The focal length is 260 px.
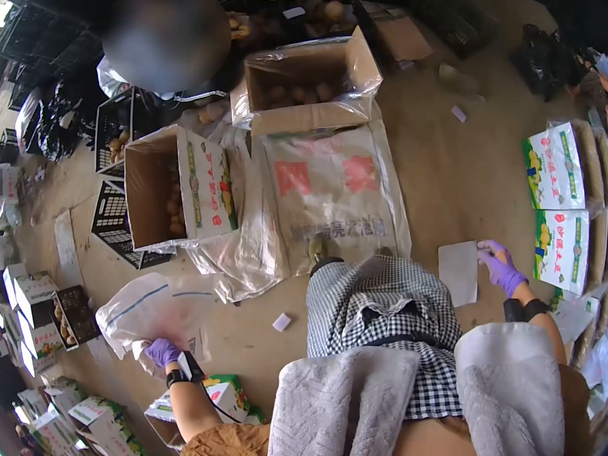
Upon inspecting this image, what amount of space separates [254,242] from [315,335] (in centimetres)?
78.7

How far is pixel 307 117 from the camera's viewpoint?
860 millimetres

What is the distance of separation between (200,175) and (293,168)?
460 millimetres

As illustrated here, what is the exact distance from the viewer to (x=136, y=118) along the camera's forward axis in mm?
1022

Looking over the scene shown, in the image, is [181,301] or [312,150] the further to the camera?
[312,150]

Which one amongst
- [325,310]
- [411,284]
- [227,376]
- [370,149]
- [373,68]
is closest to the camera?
[325,310]

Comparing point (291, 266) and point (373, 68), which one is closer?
point (373, 68)

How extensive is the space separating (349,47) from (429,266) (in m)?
1.065

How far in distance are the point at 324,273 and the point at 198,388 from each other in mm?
468

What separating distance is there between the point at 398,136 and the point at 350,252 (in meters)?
0.634

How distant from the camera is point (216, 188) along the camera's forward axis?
106.0cm

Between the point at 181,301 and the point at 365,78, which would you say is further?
the point at 365,78

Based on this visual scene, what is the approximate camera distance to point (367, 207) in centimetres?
120.0

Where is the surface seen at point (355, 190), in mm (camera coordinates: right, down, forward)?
(246, -178, 1185)

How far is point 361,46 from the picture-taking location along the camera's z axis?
2.449 feet

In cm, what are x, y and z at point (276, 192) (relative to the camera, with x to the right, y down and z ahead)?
(-13.2, -17.2, 121.6)

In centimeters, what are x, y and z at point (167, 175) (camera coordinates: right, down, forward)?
(-65.9, -25.6, 109.2)

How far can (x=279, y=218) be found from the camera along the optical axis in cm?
122.7

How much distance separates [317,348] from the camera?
1.538 feet

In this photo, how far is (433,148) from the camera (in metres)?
1.118

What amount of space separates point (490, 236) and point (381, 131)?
806 millimetres

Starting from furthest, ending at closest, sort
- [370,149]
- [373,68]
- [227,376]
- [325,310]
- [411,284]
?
1. [227,376]
2. [370,149]
3. [373,68]
4. [411,284]
5. [325,310]

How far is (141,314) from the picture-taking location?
499 millimetres
